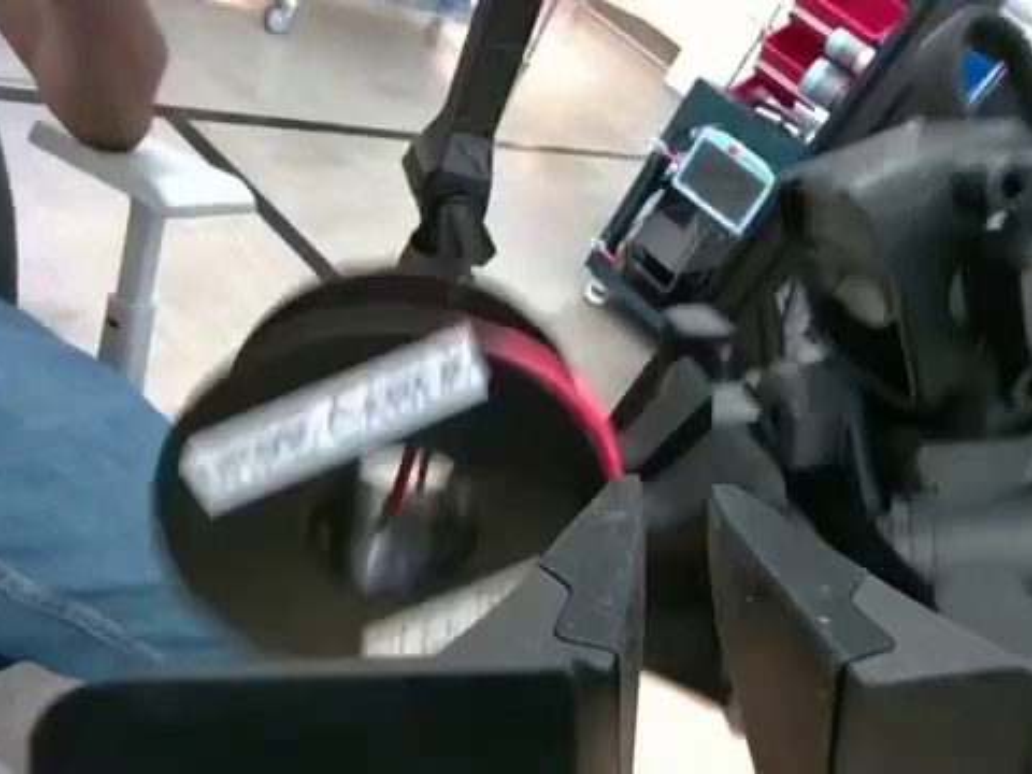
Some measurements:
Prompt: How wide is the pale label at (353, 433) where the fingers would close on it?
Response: about 1.2 centimeters

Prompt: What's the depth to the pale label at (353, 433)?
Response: about 9.5 centimeters

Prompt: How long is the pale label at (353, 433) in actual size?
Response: about 4.4 centimeters

